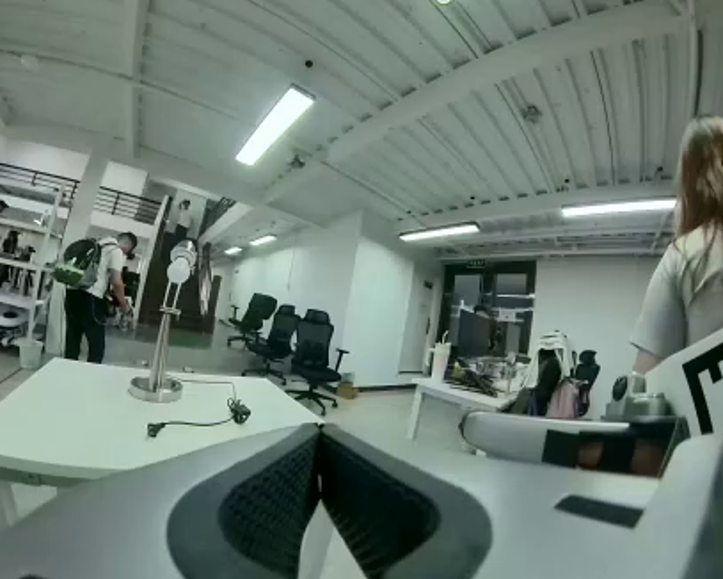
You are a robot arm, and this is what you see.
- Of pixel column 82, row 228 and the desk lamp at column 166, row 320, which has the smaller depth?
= desk lamp at column 166, row 320
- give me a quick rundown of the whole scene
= It's an office-like room with white walls, a ribbed white ceiling and long strip lights. A silver lamp with its cord sits on a white table at left, with black office chairs behind it and a cluttered desk further right. A person with a backpack stands near the shelves on the left, someone is up by the stairs, and a person with long hair is close by on the right.
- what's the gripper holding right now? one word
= Nothing
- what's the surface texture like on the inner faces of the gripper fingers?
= black, ridged or mesh-like
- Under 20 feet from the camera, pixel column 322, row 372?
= yep
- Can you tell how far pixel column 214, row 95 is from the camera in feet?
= 6.2
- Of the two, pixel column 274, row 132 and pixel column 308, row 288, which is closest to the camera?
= pixel column 274, row 132
